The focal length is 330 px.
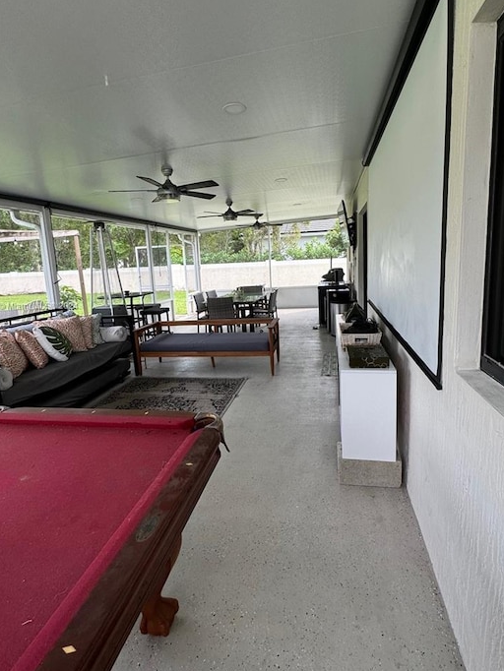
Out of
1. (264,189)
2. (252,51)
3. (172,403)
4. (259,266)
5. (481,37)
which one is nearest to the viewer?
(481,37)

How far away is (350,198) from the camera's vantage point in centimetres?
642

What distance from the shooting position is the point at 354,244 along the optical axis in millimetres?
5822

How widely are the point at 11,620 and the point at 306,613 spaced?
1164 millimetres

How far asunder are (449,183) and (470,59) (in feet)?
1.27

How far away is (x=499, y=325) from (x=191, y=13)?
6.00 ft

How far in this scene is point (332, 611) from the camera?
149cm

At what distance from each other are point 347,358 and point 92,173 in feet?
12.1

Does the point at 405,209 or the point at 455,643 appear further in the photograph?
the point at 405,209

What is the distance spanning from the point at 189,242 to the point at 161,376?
22.6 ft

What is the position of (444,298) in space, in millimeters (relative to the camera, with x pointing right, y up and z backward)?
(781, 158, -1305)

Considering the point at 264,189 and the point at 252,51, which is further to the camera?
the point at 264,189

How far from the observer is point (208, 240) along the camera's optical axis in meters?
11.0

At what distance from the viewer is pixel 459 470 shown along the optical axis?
125cm

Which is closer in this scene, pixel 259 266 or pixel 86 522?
pixel 86 522

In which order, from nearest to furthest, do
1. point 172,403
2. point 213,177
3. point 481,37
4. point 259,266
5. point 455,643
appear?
point 481,37
point 455,643
point 172,403
point 213,177
point 259,266

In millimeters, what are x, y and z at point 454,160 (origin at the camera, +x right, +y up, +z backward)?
(748, 650, -1140)

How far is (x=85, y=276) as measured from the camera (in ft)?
22.9

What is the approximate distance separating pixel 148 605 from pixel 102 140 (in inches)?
129

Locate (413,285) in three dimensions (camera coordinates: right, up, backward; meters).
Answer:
(0.89, 0.28, -1.77)

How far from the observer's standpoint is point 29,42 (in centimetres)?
155

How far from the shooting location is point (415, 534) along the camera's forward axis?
1816 mm

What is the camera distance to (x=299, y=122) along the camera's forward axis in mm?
2687
